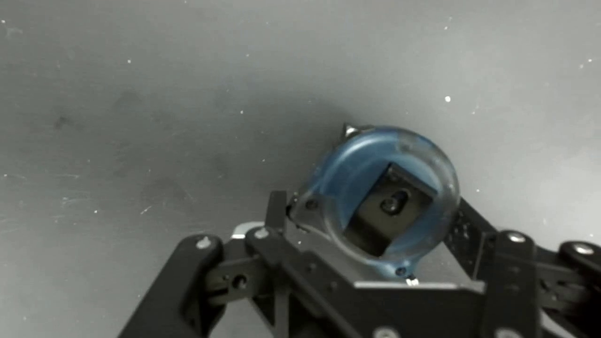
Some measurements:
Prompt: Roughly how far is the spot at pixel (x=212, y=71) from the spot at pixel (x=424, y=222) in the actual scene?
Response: 0.131 m

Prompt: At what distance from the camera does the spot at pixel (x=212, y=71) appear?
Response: 0.186 m

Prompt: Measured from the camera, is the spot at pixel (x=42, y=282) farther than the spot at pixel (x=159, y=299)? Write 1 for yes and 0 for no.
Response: 1

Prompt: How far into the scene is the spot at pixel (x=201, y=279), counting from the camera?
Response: 0.098 m

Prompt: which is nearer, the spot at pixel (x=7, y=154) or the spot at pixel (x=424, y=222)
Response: the spot at pixel (x=424, y=222)

